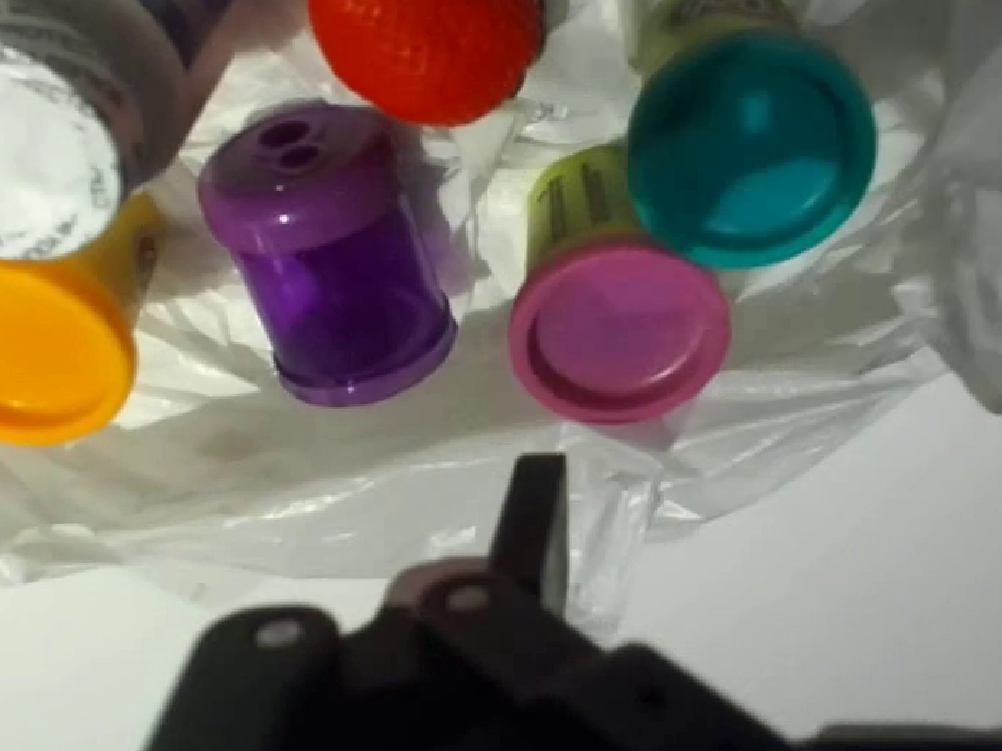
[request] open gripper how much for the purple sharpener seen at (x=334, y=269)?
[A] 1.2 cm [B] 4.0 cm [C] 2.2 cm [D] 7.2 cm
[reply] [B]
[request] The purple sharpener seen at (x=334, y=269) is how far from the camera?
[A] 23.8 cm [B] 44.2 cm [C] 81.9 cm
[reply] [A]
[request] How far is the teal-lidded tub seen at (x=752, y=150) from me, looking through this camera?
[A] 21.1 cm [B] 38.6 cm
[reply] [A]
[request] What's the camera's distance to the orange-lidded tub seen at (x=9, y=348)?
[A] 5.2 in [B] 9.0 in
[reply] [B]
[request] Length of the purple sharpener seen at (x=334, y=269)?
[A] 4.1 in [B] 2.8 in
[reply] [B]
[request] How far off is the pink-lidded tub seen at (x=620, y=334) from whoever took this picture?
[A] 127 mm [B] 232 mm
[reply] [B]
